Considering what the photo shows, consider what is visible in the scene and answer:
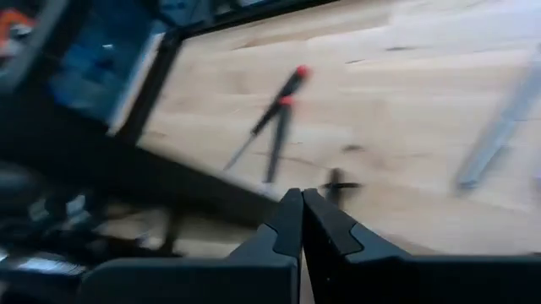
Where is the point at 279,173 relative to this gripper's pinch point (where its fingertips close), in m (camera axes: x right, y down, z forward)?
(-0.006, 0.006, 0.214)

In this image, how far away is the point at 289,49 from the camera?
39.0 cm

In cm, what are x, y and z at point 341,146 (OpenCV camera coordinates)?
(6.9, -0.7, 28.5)

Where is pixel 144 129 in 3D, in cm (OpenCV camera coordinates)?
(-28.2, -5.0, 58.8)

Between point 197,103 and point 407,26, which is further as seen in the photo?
point 197,103

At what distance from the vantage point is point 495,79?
0.724ft

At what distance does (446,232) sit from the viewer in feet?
0.674

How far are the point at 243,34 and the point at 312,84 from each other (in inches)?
8.51

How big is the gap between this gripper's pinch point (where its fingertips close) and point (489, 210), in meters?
0.168

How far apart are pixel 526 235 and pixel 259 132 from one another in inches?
10.95

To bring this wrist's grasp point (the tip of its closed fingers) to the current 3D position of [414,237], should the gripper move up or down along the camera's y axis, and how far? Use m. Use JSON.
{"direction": "down", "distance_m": 0.049}

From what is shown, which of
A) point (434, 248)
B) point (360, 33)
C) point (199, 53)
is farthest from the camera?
point (199, 53)

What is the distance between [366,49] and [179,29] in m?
0.483

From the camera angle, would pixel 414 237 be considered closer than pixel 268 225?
No

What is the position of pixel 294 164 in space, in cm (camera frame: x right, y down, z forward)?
(2.2, 1.3, 31.4)

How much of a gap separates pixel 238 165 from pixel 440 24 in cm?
27.6

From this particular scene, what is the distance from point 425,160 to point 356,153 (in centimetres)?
6.3

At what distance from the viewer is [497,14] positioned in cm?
23.8

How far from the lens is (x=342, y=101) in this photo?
0.304 meters

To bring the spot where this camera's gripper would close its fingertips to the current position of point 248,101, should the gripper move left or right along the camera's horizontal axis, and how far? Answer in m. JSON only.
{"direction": "left", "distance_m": 0.051}

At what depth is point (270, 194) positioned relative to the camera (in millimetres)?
320

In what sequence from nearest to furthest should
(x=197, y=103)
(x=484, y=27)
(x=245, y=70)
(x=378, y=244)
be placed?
(x=378, y=244), (x=484, y=27), (x=245, y=70), (x=197, y=103)

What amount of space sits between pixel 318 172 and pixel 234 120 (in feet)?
0.574

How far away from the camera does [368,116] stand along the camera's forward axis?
279 mm

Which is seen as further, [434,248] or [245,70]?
[245,70]

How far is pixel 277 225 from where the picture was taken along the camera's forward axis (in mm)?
73

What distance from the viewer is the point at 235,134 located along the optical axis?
398 mm
